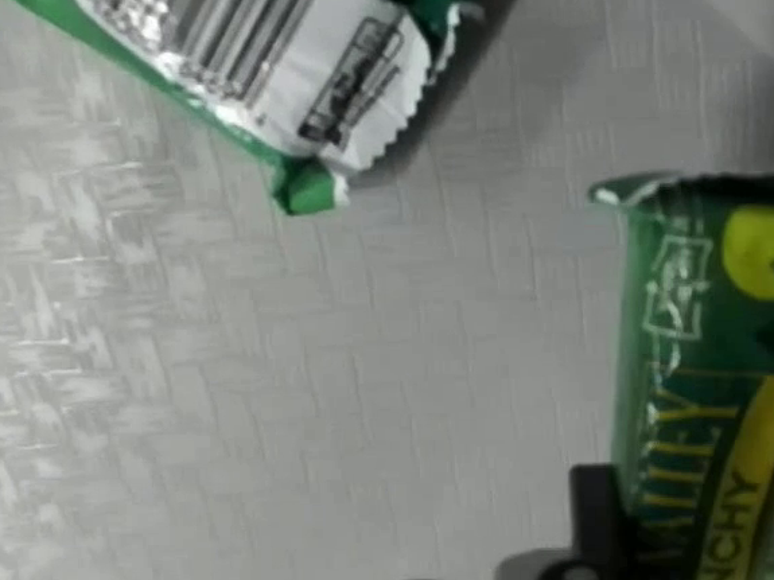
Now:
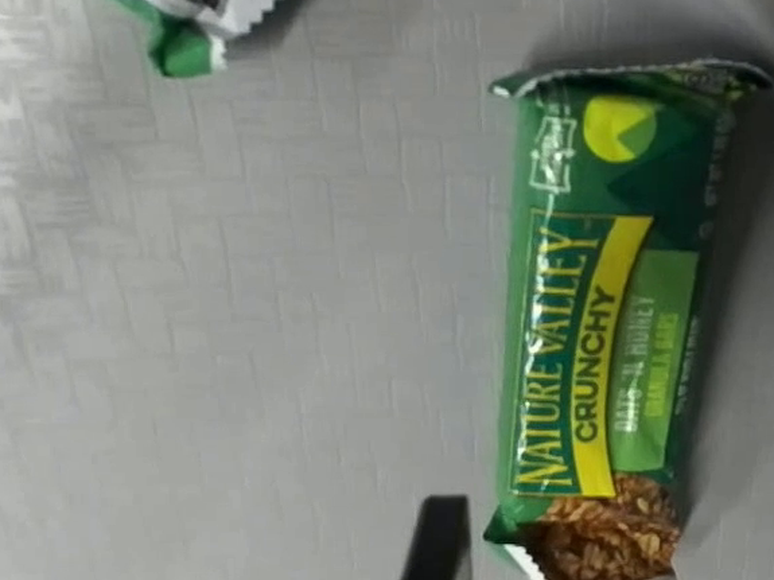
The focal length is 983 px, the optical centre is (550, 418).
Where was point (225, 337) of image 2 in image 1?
[359, 466]
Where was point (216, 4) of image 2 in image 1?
[338, 139]
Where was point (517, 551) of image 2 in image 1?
out of view
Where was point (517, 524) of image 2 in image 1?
out of view
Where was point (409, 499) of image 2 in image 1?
out of view
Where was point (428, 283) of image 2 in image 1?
[567, 403]
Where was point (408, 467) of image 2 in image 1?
out of view
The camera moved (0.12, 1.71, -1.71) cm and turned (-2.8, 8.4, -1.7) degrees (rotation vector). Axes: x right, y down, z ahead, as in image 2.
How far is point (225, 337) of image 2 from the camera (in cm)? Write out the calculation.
Match in image 1: (359, 466)
Lens distortion: small
Without the rotation = (359, 466) rotated by (2.8, -8.4, 1.7) degrees = (204, 411)
Shift in y = 411 - 337 = 74 px
Pixels from centre = 411 - 418 = -7 px
Depth = (focal length * move down - pixels from centre * move ahead) / shift = (983 * 1.71 - (-7) * (-1.71)) / 74 = (1680.93 - 11.97) / 74 = 1668.96 / 74 = 22.6 cm
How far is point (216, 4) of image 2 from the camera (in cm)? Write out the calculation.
Match in image 1: (338, 139)
Lens distortion: small
Without the rotation = (338, 139) rotated by (2.8, -8.4, 1.7) degrees = (186, 64)
Shift in y = 64 - 4 = 60 px
Pixels from centre = 64 - 418 = -354 px
Depth = (focal length * move down - pixels from centre * move ahead) / shift = (983 * 1.71 - (-354) * (-1.71)) / 60 = (1680.93 - 605.34) / 60 = 1075.59 / 60 = 17.9 cm
